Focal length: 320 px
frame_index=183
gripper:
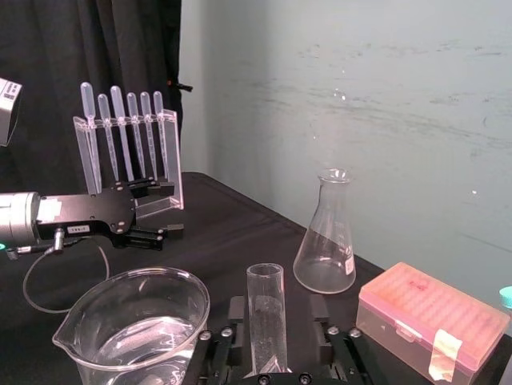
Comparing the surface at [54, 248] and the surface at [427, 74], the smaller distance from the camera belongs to the surface at [54, 248].
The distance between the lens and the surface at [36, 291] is 398 millimeters.
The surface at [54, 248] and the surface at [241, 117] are 860 millimeters apart.
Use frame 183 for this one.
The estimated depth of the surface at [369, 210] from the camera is 768 millimeters.
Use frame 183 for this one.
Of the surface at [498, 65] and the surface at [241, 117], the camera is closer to the surface at [498, 65].
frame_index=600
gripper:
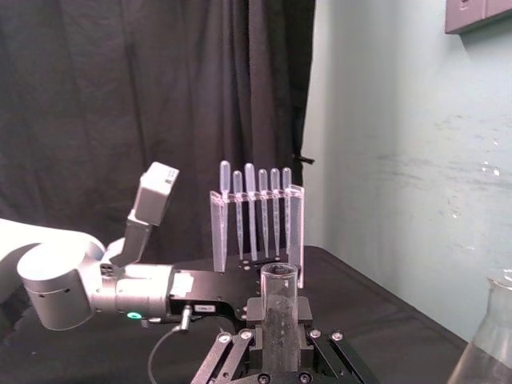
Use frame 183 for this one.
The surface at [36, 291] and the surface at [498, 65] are 757 millimeters apart.
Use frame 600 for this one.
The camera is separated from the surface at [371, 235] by 1029 millimeters.
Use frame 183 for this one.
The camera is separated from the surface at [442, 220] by 634 millimeters.
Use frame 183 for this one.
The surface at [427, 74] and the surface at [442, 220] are 287 millimeters apart.
